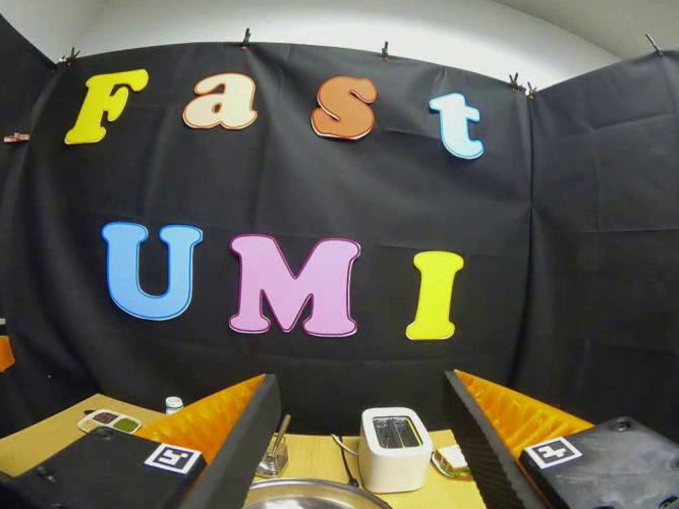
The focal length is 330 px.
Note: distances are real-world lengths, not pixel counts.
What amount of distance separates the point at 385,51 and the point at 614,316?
4.602ft

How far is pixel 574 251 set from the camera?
905 millimetres

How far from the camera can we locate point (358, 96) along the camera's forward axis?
1.011 m

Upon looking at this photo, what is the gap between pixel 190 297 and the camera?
35.24 inches

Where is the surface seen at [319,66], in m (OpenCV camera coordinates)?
(-0.085, -0.765, 0.997)

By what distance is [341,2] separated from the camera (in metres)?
1.209

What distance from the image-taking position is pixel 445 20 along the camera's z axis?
1.404 m

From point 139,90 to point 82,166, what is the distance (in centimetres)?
35.3

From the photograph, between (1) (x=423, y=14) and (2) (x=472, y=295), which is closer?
(2) (x=472, y=295)

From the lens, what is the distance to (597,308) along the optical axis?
79.0 centimetres

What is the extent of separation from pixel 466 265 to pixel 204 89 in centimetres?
111.6

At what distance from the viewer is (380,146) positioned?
1.006m

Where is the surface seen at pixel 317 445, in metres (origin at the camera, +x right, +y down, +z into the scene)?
(-0.069, 0.587, 0.743)

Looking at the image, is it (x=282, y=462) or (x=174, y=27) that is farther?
(x=174, y=27)

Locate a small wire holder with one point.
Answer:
(272,459)

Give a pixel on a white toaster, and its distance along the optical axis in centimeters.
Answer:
[395, 448], 51.7 centimeters

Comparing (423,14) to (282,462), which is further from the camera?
(423,14)

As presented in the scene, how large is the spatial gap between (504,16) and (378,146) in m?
1.994

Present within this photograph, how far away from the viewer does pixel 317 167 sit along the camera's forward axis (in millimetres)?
970
